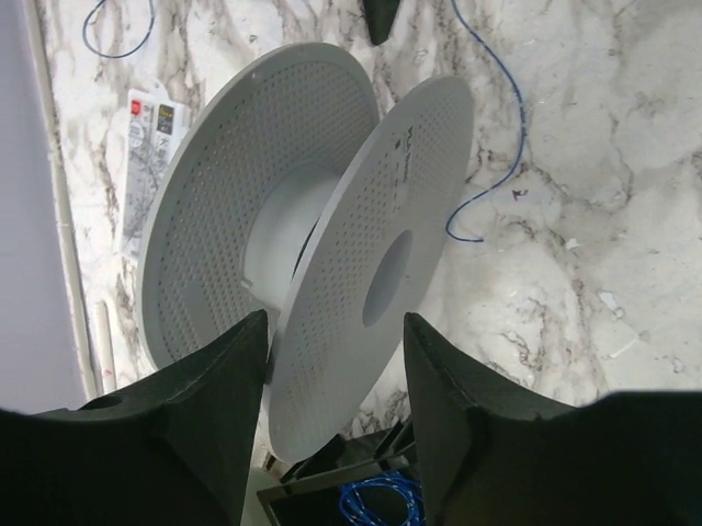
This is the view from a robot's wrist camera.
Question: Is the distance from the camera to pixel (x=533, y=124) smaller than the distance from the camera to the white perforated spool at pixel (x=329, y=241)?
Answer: no

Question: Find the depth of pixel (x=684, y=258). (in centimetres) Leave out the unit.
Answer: 24.7

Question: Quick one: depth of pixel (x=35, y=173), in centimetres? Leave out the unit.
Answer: 50.8

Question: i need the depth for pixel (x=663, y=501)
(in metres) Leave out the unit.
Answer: 0.030

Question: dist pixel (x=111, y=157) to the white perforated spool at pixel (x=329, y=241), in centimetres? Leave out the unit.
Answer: 41.8

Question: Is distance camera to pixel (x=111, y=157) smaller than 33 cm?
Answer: no

